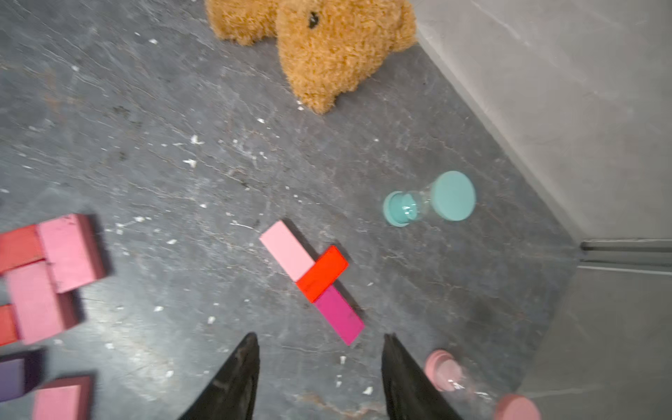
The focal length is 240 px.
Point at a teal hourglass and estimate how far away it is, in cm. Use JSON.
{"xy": [429, 202], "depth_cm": 22.9}
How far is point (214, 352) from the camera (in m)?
0.240
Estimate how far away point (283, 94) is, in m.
0.292
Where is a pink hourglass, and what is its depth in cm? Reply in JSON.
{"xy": [447, 370], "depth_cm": 27.9}
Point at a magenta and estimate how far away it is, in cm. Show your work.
Position in the image: (338, 316)
Edge pixels: (323, 293), (357, 336)
Size in pixels = √((357 - 323)² + (336 - 293)²) = 55 px
True size ≈ 6.0 cm
Depth = focal length × true size / size in pixels = 240 × 6.0 / 55 = 26.2 cm
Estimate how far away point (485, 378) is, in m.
0.318
